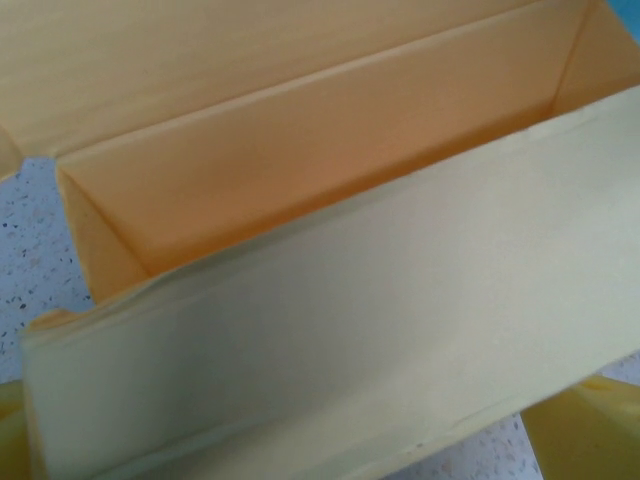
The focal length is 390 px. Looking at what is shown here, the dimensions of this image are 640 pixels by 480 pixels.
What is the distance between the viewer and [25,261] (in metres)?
0.18

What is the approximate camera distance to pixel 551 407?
0.264 feet

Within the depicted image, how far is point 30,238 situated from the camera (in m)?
0.18

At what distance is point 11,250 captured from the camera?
0.18 m

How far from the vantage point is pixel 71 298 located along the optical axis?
16.8cm

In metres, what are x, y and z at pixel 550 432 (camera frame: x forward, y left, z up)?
(0.082, -0.049, -0.041)

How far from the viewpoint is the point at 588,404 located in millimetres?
70

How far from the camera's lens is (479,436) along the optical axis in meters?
0.14

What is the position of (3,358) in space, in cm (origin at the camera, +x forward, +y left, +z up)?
(15.7, 12.9, -4.8)

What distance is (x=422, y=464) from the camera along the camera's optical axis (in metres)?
0.14

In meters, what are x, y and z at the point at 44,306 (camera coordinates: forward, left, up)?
(0.167, 0.119, -0.029)

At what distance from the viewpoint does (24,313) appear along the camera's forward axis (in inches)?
6.51
